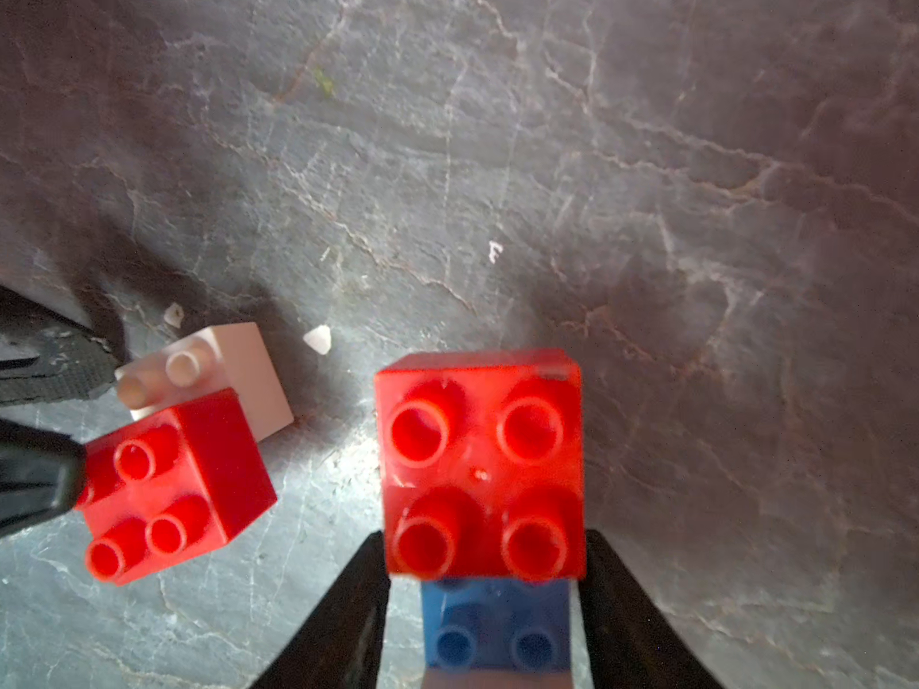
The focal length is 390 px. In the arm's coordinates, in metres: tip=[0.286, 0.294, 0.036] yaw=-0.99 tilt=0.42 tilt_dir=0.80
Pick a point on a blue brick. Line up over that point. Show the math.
Blue brick: at (494, 623)
Where the gripper would land: (480, 559)
Gap right in the image ≈ 0.004 m
Gap up in the image ≈ -0.003 m
Image right, in the arm's axes = (cos(yaw), sin(yaw)) = (cos(-0.99), sin(-0.99)) = (0.549, -0.836)
Image up, in the arm's axes = (-sin(yaw), cos(yaw)) = (0.836, 0.549)
Move = gap right × image right + gap up × image up = 0.004 × (0.549, -0.836) + (-0.003) × (0.836, 0.549) = (0.000, -0.005) m
New position = tip + move = (0.286, 0.294) + (0.000, -0.005) = (0.286, 0.289) m
Length of the move = √(0.000² + (-0.005)²) = 0.005 m
Lined up before the move (within 0.02 m)? 0.005 < 0.02, so yes
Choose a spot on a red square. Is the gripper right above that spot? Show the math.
Red square: at (479, 417)
Where the gripper would land: (480, 559)
Gap right in the image ≈ 0.003 m
Gap up in the image ≈ 0.041 m
Image right, in the arm's axes = (cos(yaw), sin(yaw)) = (cos(-0.99), sin(-0.99)) = (0.549, -0.836)
Image up, in the arm's axes = (-sin(yaw), cos(yaw)) = (0.836, 0.549)
Move = gap right × image right + gap up × image up = 0.003 × (0.549, -0.836) + 0.041 × (0.836, 0.549) = (0.036, 0.020) m
New position = tip + move = (0.286, 0.294) + (0.036, 0.020) = (0.322, 0.314) m
Length of the move = √(0.036² + 0.020²) = 0.041 m
Lined up (within 0.02 m)? 0.041 ≥ 0.02, so no
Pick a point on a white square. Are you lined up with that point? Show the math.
White square: at (214, 360)
Where the gripper would land: (480, 559)
Gap right in the image ≈ -0.071 m
Gap up in the image ≈ 0.044 m
Image right, in the arm's axes = (cos(yaw), sin(yaw)) = (cos(-0.99), sin(-0.99)) = (0.549, -0.836)
Image up, in the arm's axes = (-sin(yaw), cos(yaw)) = (0.836, 0.549)
Move = gap right × image right + gap up × image up = -0.071 × (0.549, -0.836) + 0.044 × (0.836, 0.549) = (-0.002, 0.084) m
New position = tip + move = (0.286, 0.294) + (-0.002, 0.084) = (0.284, 0.378) m
Length of the move = √((-0.002)² + 0.084²) = 0.084 m
Lined up (within 0.02 m)? 0.084 ≥ 0.02, so no
